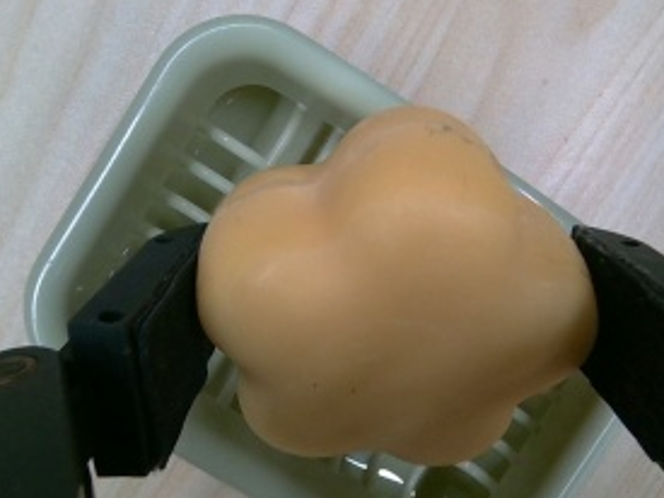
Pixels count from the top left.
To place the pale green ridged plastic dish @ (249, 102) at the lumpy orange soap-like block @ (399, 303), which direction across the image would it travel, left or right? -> right
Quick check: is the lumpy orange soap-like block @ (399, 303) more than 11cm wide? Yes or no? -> no
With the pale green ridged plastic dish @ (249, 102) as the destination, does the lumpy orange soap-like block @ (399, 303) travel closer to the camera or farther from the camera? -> farther
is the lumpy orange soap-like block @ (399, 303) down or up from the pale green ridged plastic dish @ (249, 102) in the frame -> down
